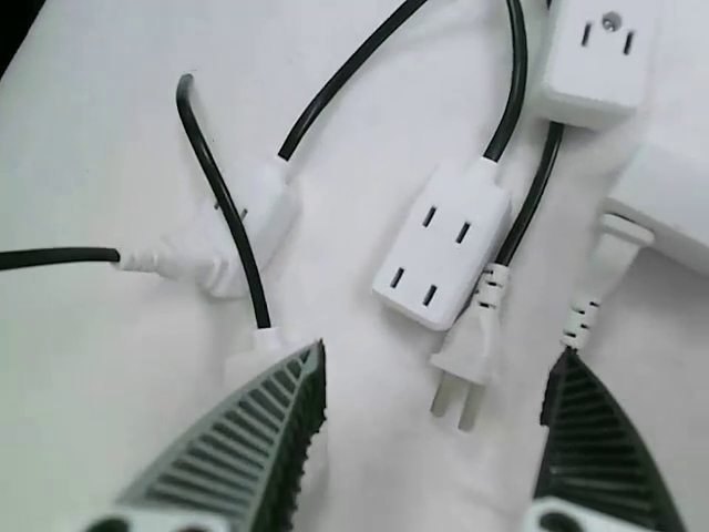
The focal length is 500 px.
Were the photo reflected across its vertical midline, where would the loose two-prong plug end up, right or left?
left
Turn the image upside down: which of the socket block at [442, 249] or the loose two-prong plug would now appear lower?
the socket block
